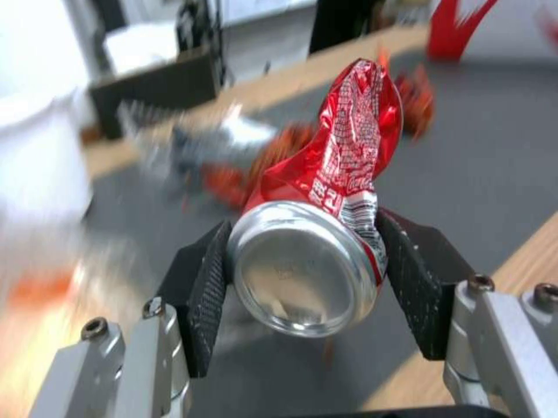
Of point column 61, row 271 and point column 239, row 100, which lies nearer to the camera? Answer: Point column 61, row 271
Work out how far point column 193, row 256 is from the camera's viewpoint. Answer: Roughly 4.4 in
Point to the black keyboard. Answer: This image doesn't seem to have a black keyboard in it.
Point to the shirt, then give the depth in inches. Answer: I can't see the shirt here.
